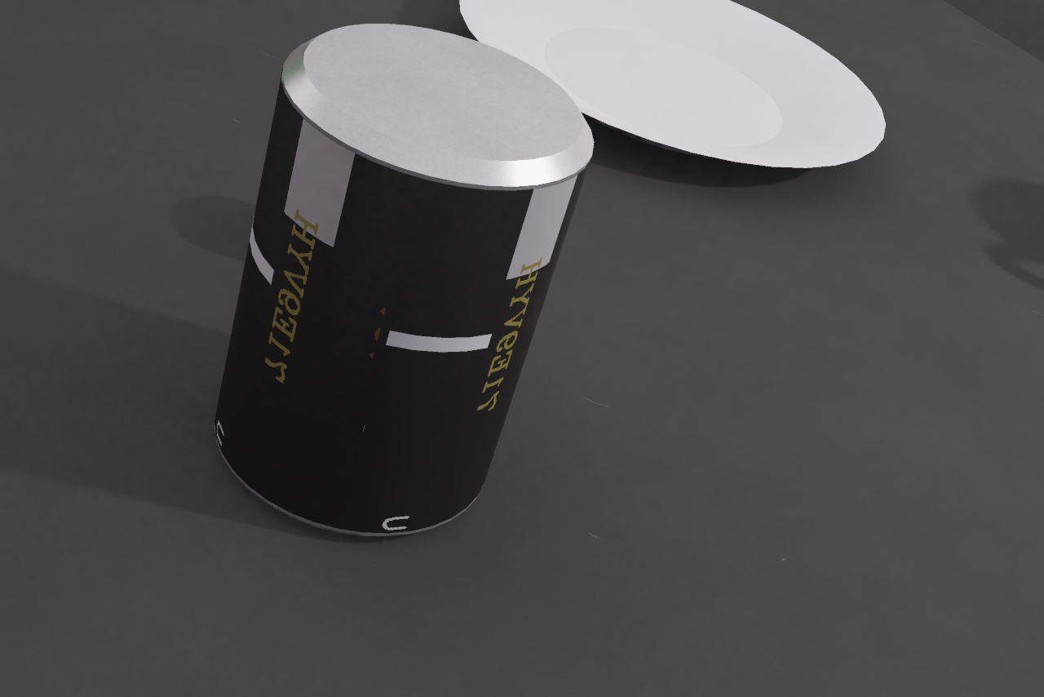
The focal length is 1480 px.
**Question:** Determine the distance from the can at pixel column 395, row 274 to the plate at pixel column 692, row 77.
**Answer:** 38.6 cm

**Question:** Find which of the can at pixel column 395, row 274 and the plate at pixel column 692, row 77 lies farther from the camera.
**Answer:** the plate

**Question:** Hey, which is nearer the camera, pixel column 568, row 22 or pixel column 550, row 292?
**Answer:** pixel column 550, row 292

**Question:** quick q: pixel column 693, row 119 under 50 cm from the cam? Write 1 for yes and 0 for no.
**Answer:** 0

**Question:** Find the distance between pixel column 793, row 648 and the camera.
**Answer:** 38.5 cm

